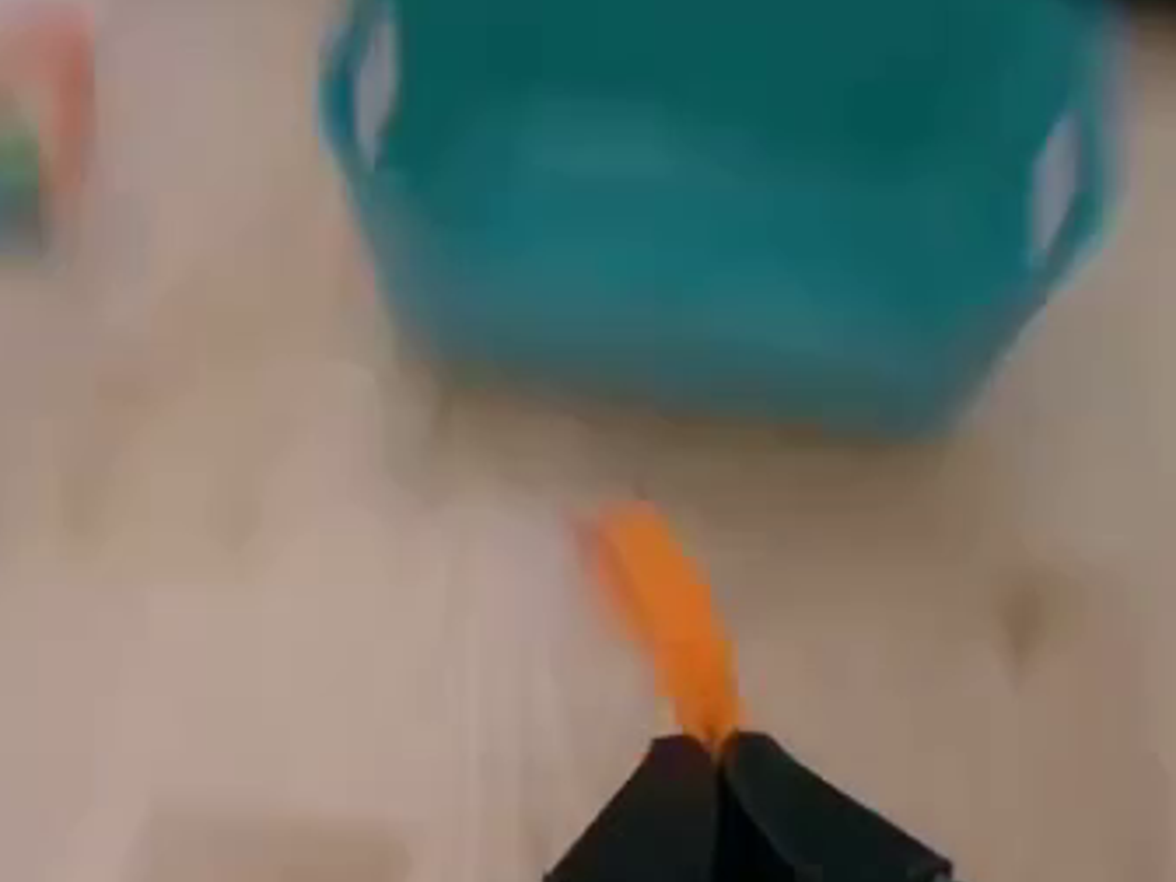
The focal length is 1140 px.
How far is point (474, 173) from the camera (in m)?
0.29
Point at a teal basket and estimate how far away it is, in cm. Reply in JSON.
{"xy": [733, 180], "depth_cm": 29.4}
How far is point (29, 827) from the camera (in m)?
0.20
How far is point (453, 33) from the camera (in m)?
0.27
